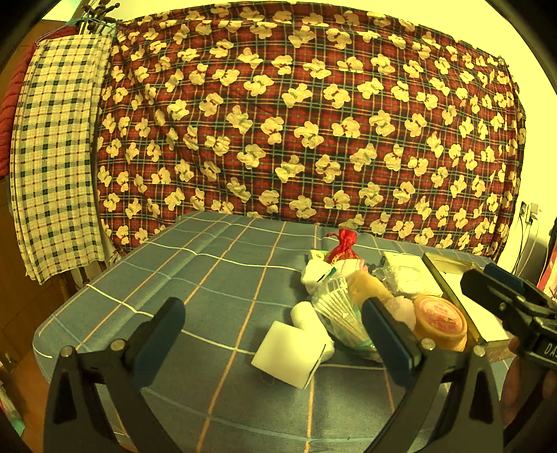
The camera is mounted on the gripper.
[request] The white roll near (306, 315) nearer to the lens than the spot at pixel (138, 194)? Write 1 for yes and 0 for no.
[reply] 1
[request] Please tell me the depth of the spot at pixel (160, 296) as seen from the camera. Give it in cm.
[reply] 27.4cm
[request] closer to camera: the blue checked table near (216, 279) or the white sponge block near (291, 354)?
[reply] The white sponge block
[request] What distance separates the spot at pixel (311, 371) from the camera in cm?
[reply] 16.6cm
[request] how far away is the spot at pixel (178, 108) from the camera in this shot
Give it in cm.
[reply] 50.5cm
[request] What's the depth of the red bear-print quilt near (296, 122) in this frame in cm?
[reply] 49.7cm
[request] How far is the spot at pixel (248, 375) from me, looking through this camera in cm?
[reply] 18.7cm
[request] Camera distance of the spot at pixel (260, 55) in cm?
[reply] 44.3cm
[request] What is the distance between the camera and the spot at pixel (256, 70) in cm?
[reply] 45.6cm
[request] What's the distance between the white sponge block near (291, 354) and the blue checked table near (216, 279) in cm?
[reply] 19.8cm
